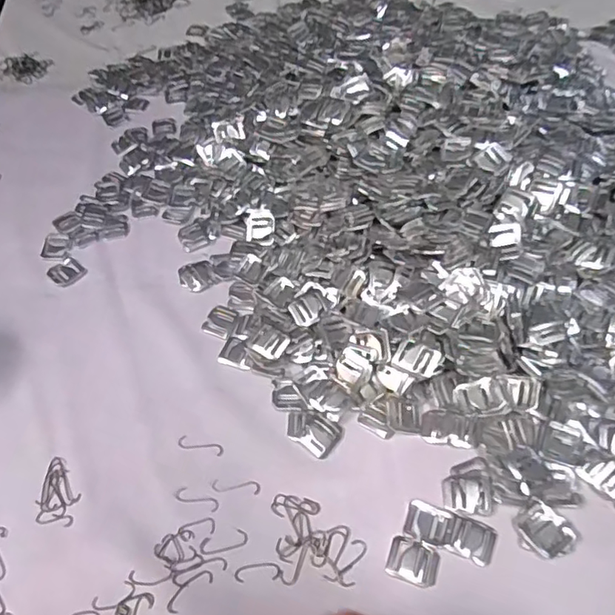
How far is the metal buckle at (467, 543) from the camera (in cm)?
41.9
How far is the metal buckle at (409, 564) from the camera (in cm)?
41.5
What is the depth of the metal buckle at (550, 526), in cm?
41.4
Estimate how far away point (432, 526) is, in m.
0.426
